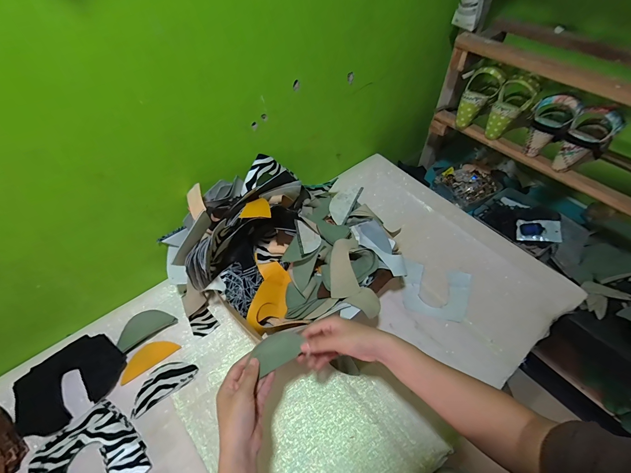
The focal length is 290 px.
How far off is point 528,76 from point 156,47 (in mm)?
775

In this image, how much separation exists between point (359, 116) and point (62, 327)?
0.812 meters

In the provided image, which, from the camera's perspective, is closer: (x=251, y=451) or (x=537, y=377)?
(x=251, y=451)

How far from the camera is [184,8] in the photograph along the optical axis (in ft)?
1.294

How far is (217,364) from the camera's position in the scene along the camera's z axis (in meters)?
0.564

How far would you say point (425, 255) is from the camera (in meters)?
0.694

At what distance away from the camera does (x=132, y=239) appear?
21.93 inches

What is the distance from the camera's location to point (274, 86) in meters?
0.549

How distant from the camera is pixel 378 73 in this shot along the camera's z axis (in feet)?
2.344

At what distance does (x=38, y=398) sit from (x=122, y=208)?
373mm

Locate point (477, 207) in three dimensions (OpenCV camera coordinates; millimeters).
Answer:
(487, -88, 883)

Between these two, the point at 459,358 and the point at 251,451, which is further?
the point at 459,358

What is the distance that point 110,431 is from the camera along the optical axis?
0.487 meters

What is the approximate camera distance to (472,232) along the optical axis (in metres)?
0.699

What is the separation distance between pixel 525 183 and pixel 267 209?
0.947 metres

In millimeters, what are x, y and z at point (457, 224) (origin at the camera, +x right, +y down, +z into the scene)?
(348, -29, 716)

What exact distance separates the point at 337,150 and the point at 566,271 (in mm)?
657

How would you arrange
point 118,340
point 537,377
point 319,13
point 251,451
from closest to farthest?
1. point 251,451
2. point 319,13
3. point 118,340
4. point 537,377

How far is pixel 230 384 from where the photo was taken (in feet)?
1.304

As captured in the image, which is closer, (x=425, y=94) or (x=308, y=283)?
(x=308, y=283)

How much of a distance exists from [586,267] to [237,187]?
0.916 metres

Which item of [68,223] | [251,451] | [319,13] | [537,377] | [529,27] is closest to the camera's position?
[251,451]

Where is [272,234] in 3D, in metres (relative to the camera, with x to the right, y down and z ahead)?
(-0.088, -0.004, 0.598)
